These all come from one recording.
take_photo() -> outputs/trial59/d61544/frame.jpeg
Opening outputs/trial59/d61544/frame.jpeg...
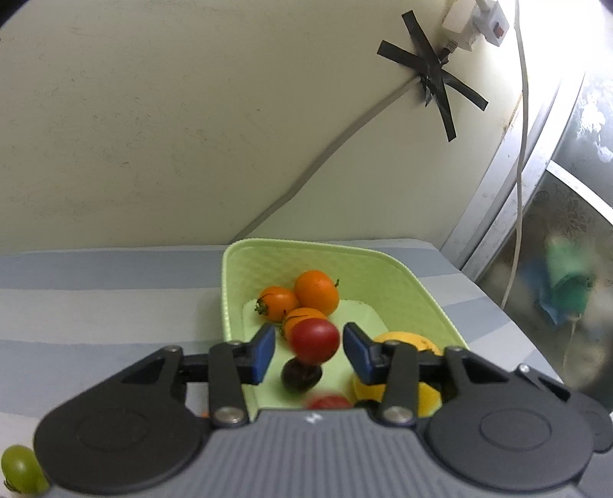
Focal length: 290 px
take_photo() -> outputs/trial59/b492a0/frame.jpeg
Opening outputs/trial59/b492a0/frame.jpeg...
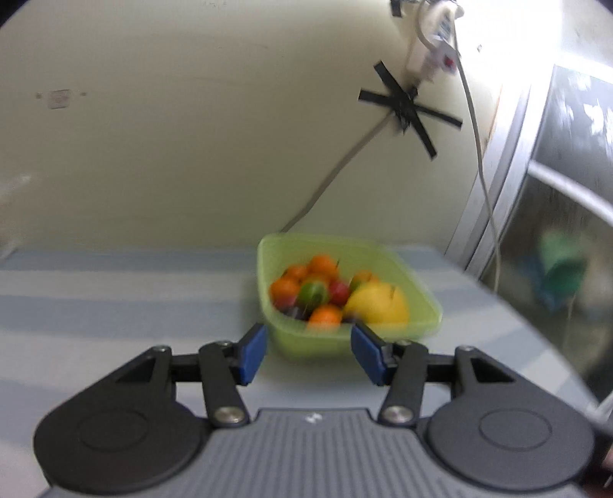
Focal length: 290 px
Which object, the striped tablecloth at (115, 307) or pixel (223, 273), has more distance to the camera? Depth comparison of the striped tablecloth at (115, 307) and pixel (223, 273): the farther is pixel (223, 273).
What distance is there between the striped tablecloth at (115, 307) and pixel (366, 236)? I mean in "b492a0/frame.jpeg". A straight line from the striped tablecloth at (115, 307) to pixel (366, 236) would be 41.5 centimeters long.
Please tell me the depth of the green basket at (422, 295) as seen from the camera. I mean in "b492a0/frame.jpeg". The green basket at (422, 295) sits 29.0 centimeters from the camera.
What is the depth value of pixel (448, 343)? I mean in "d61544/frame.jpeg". Pixel (448, 343) has a depth from the camera of 20.6 centimeters.
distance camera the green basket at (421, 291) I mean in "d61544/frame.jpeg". The green basket at (421, 291) sits 24.6 centimeters from the camera.
